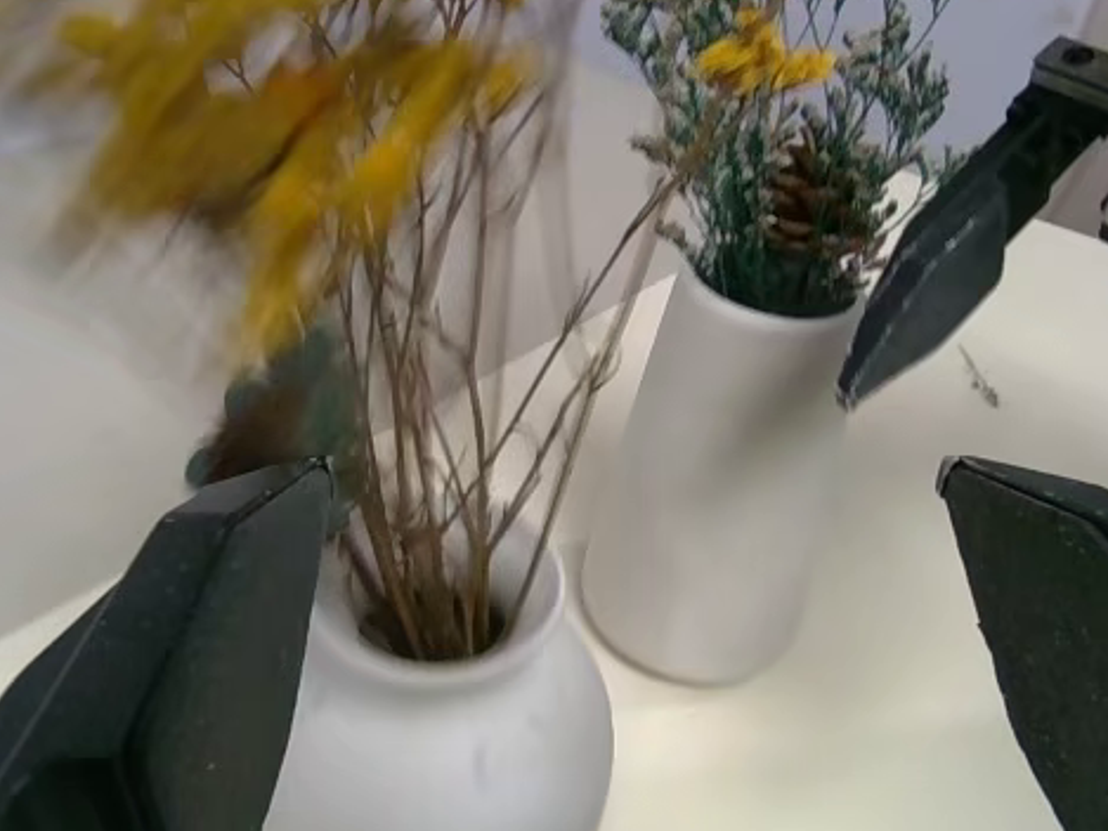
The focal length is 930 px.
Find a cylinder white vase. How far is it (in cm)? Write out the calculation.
Location: (714, 511)
Edges: (619, 453), (829, 510)
Size in pixels = √((829 - 619)² + (510 - 453)²) = 218 px
True size ≈ 7.1 cm
Distance = focal length × true size / size in pixels = 930 × 7.1 / 218 = 30.3 cm
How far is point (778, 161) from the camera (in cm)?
23.7
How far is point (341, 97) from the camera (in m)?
0.106
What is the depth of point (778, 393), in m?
0.260
